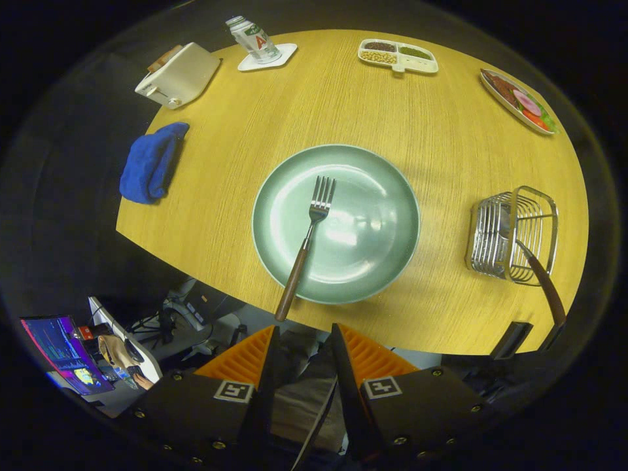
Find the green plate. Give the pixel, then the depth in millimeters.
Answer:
(392, 261), 239 millimeters

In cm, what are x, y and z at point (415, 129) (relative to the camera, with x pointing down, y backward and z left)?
(-17.6, -25.0, -14.8)

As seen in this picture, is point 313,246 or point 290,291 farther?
point 313,246

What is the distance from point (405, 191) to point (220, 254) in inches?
11.13

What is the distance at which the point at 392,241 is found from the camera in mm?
247

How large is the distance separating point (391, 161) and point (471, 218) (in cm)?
13.9

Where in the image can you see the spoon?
(536, 268)

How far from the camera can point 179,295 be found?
1.108m

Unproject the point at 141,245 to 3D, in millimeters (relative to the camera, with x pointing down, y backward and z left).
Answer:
(22, -378, 396)

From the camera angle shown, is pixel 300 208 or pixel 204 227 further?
pixel 204 227

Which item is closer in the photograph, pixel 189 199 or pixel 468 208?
pixel 468 208

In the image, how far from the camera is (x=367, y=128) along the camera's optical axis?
0.267 m

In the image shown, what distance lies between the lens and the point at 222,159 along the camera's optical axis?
0.325 meters

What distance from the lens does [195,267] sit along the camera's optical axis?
1.076 ft

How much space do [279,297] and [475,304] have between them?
0.282 meters

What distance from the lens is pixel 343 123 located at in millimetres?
276

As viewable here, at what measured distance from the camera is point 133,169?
0.306 metres

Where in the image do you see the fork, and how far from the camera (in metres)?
(307, 245), 0.257 metres

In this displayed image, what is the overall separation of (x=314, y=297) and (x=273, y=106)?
35.7 cm

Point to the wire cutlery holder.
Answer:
(487,242)

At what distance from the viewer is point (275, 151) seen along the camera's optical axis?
0.983ft
